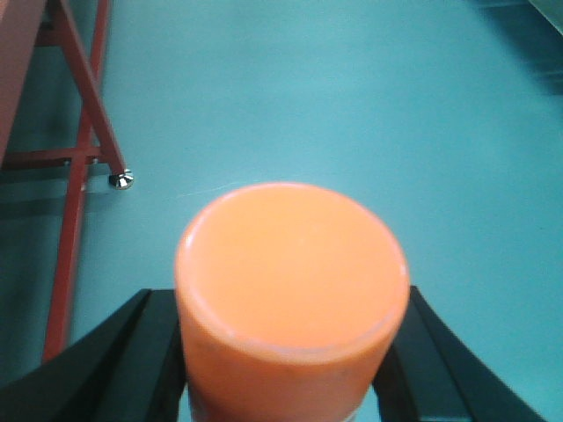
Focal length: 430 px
Prompt: Find the orange cylinder and give the pixel.
Response: [290, 265]

Prompt: Tell me the distance from the camera to the spot at pixel [510, 260]. Roughly is fine. Spell it out.
Response: one hundred twenty-seven centimetres

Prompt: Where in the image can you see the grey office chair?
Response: grey office chair not found

